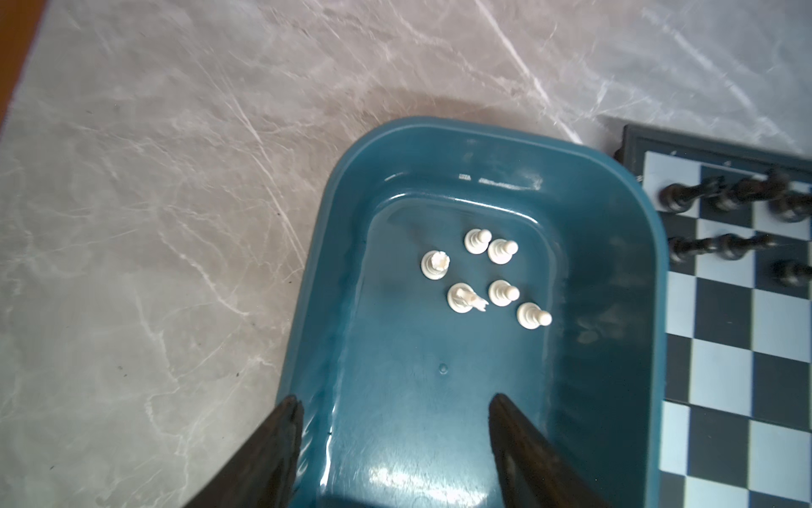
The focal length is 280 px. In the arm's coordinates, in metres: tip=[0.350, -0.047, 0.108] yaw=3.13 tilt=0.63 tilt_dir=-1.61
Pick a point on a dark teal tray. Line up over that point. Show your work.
Dark teal tray: pixel (429, 178)
Spot straight below the gripper: (390, 358)
Error right in the picture ≈ 0.026 m
Error up in the picture ≈ 0.106 m
Picture right, in the arm's axes = (cos(yaw), sin(yaw)) = (cos(3.13), sin(3.13)) = (-1.000, 0.012)
Picture up, in the arm's axes = (-sin(yaw), cos(yaw)) = (-0.012, -1.000)
Move = error right × picture right + error up × picture up = 0.026 × (-1.000, 0.012) + 0.106 × (-0.012, -1.000) = (-0.027, -0.106) m
New position = tip + move = (0.350, -0.047) + (-0.027, -0.106) = (0.323, -0.153) m
Distance to move = √((-0.027)² + (-0.106)²) = 0.109 m
Already lined up (within 0.02 m)? 0.109 ≥ 0.02, so no
